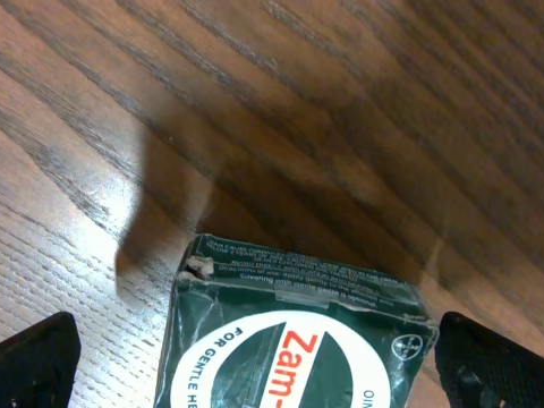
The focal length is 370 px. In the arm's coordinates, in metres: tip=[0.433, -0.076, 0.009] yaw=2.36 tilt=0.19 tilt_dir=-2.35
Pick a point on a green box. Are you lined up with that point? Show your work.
Green box: pixel (291, 333)
Going straight down, the gripper lands at: (249, 334)
Gap right in the picture ≈ 0.010 m
Gap up in the picture ≈ 0.006 m
Picture right, in the arm's axes = (cos(yaw), sin(yaw)) = (cos(2.36), sin(2.36)) = (-0.710, 0.704)
Picture up, in the arm's axes = (-sin(yaw), cos(yaw)) = (-0.704, -0.710)
Move = gap right × picture right + gap up × picture up = 0.010 × (-0.710, 0.704) + 0.006 × (-0.704, -0.710) = (-0.011, 0.003) m
Goal = tip + move = (0.433, -0.076) + (-0.011, 0.003) = (0.422, -0.073) m
Length of the move = √((-0.011)² + 0.003²) = 0.011 m
Lined up (within 0.02 m)? 0.011 < 0.02, so yes
